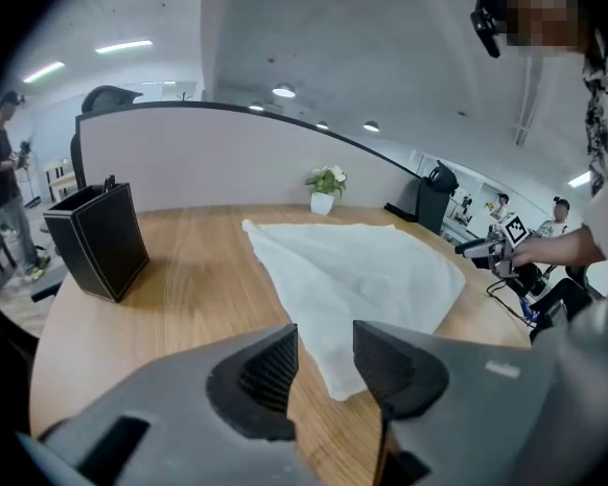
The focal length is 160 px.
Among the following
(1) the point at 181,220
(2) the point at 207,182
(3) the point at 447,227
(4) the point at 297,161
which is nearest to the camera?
(1) the point at 181,220

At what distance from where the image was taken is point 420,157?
404.1 cm

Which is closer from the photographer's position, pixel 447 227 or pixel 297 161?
pixel 297 161

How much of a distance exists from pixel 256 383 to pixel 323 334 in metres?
0.118

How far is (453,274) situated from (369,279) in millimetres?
281

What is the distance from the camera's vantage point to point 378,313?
191 millimetres

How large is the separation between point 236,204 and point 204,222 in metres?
0.128

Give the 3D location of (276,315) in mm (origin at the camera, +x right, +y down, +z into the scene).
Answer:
(-34, 86, 178)

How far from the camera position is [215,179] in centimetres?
36.1

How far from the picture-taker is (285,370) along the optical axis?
0.076m

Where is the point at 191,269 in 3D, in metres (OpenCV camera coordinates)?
(-0.164, 0.037, 0.207)

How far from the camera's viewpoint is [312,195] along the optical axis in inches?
18.03

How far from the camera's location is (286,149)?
1.327ft

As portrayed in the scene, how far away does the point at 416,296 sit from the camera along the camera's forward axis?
0.229 m

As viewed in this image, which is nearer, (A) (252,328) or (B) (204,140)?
(A) (252,328)

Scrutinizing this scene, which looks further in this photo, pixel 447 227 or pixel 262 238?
pixel 447 227

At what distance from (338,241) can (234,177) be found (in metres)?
0.311

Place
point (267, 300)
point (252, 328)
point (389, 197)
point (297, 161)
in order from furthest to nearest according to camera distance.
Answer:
point (389, 197), point (297, 161), point (267, 300), point (252, 328)

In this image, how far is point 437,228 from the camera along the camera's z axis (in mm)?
955

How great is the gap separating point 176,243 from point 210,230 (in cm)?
7.1

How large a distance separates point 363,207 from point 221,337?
28.14 inches

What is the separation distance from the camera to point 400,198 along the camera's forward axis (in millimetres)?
843

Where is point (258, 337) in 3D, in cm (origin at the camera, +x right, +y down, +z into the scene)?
(-2.5, 5.0, 7.6)
